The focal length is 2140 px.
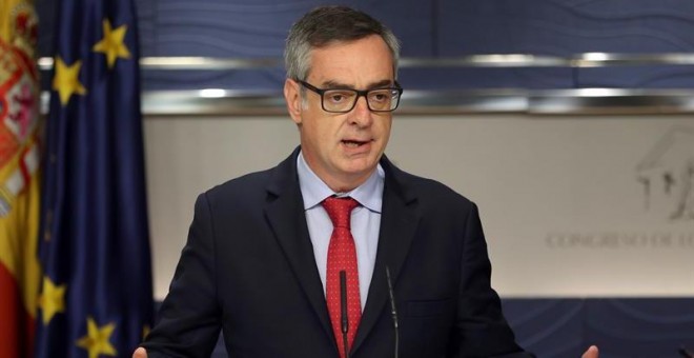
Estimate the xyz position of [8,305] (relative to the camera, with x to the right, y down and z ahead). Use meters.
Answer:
(-1.26, 0.47, 8.01)

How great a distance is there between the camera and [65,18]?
8.00 metres

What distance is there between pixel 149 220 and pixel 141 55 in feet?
2.20

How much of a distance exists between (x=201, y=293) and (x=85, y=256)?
3762 mm

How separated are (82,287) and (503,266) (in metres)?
1.85

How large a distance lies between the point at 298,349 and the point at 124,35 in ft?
13.5

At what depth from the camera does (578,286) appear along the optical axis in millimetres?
8906

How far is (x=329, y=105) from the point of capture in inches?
165

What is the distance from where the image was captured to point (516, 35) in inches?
342

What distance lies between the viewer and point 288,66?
439 centimetres

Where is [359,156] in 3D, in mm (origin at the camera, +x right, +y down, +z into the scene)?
(24, -45, 4219)

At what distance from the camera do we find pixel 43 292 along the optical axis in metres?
7.93

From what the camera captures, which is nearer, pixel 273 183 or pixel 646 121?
pixel 273 183

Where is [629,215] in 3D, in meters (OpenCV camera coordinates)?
(1.18, 0.15, 8.91)

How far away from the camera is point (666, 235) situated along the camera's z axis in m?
8.93

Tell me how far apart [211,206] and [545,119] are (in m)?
4.41

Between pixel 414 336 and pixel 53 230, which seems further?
pixel 53 230

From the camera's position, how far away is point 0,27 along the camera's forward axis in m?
7.87

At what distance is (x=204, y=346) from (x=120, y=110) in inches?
153

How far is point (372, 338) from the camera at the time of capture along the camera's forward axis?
4.13m
